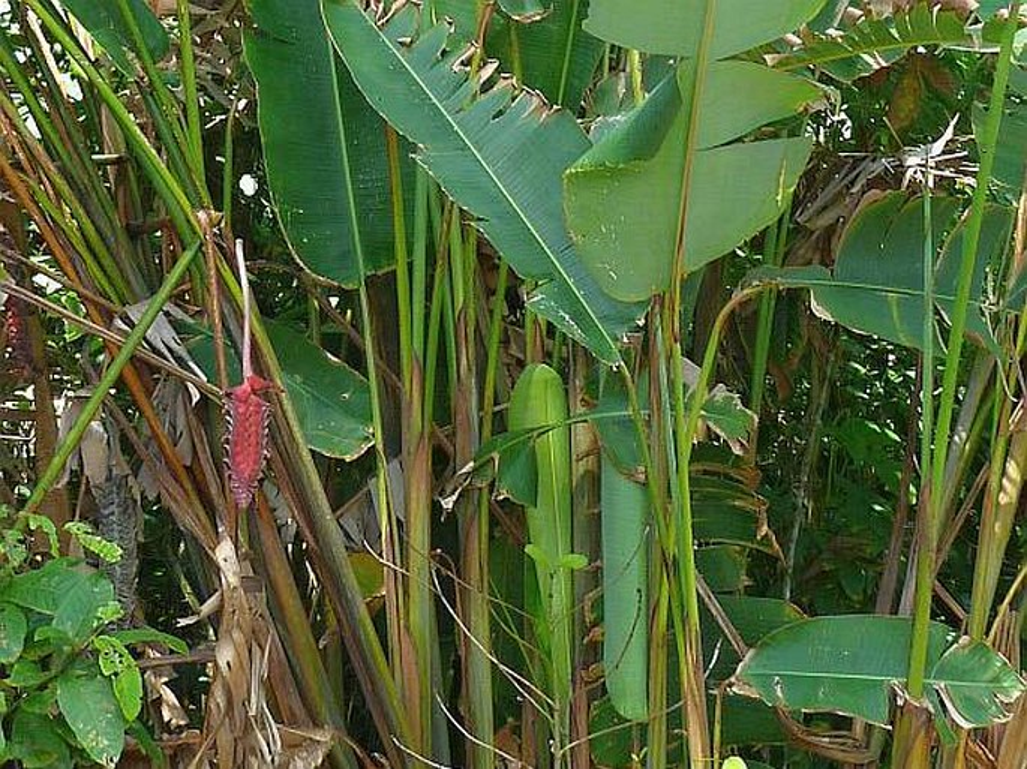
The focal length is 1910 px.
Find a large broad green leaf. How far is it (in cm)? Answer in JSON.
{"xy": [874, 669], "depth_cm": 460.3}
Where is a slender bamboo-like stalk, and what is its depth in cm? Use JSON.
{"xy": [108, 378], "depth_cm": 443.6}
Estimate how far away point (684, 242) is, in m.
4.27
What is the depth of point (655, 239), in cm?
425.1
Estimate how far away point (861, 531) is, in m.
6.08
